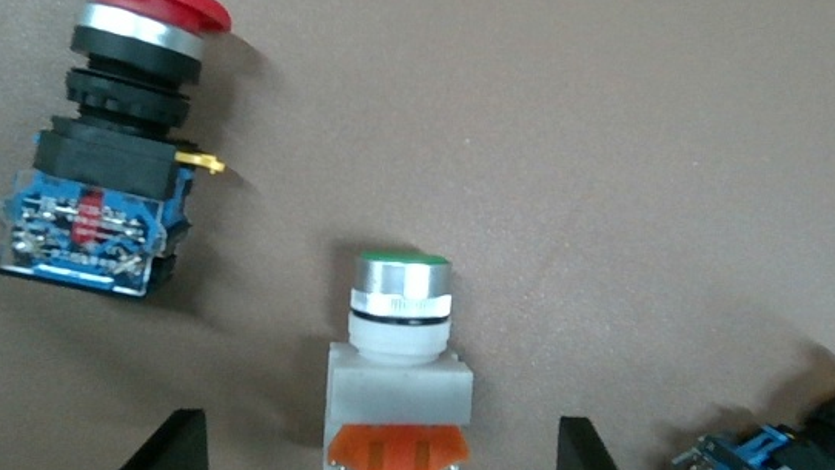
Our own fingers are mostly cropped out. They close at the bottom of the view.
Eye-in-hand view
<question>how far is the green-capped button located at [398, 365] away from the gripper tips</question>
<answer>It measures 1.2 in.</answer>
